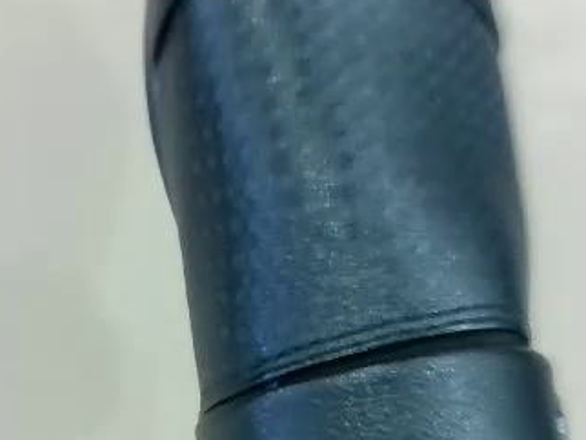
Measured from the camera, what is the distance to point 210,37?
0.118 m

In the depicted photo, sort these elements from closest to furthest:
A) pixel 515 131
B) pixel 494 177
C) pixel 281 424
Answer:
pixel 281 424 < pixel 494 177 < pixel 515 131

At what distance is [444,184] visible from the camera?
0.356 feet

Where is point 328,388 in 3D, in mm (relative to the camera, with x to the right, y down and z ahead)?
(5, 24, 93)

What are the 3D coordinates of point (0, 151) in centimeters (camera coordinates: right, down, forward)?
(-15.4, -4.0, 32.8)

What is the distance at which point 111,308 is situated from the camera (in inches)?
13.32

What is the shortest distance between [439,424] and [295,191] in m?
0.043

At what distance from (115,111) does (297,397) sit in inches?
10.14

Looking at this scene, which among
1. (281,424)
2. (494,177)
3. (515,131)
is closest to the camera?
(281,424)

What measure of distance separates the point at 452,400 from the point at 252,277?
0.037m

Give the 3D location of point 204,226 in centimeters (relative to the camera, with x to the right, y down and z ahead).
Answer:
(-1.5, 0.1, 11.3)

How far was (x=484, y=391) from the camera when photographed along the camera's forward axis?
0.092m

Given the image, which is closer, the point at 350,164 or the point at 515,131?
the point at 350,164

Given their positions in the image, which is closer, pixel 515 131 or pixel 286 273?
pixel 286 273

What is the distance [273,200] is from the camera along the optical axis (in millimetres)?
107

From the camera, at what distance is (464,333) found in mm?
99

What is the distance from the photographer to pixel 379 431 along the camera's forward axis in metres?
0.089

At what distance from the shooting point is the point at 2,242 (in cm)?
33.6

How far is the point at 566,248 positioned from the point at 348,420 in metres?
0.266

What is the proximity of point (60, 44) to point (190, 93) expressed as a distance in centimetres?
23.2

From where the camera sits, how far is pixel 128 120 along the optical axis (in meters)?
0.322

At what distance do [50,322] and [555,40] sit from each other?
0.304 metres

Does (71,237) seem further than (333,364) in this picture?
Yes
